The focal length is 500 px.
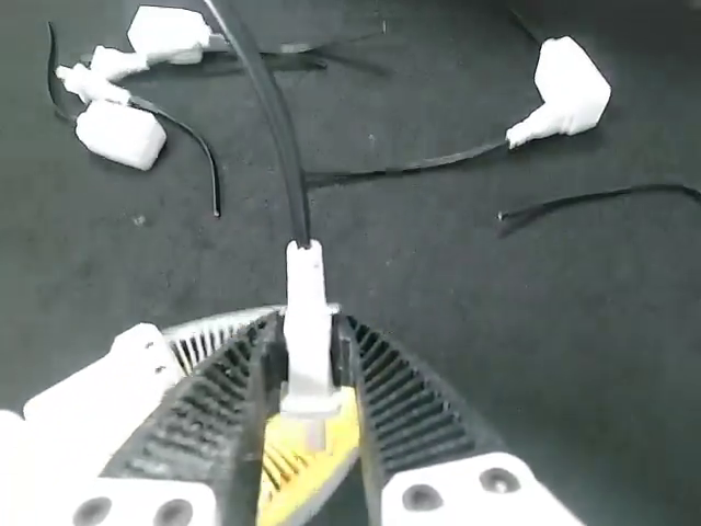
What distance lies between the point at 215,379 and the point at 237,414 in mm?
12

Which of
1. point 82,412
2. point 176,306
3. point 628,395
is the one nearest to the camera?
point 82,412

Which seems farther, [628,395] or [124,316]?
[124,316]

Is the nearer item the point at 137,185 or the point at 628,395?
the point at 628,395

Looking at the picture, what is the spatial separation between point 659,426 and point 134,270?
29.6 cm

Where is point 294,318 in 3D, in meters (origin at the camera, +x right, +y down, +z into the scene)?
(-0.012, 0.015, 0.119)

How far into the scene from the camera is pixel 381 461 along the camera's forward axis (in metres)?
0.081

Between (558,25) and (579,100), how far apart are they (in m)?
0.086

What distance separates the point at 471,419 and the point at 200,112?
309 mm

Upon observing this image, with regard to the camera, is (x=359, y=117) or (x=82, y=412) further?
(x=359, y=117)

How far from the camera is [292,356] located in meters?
0.119

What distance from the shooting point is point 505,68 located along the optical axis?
12.93 inches

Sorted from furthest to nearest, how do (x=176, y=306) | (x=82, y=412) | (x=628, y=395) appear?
(x=176, y=306)
(x=628, y=395)
(x=82, y=412)

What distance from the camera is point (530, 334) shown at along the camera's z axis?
26.4 cm

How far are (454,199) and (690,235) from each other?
12.9 cm

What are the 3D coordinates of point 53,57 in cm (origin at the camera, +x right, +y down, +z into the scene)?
(-22.1, -15.1, 37.8)

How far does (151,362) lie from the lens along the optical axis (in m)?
0.158

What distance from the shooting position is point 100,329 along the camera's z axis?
29.1 cm

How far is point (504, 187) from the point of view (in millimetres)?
297

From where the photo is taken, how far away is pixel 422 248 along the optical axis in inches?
11.34

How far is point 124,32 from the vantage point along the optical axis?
14.98 inches

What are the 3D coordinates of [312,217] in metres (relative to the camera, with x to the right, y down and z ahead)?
(-0.019, -0.024, 0.303)

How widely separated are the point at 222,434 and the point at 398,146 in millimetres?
258
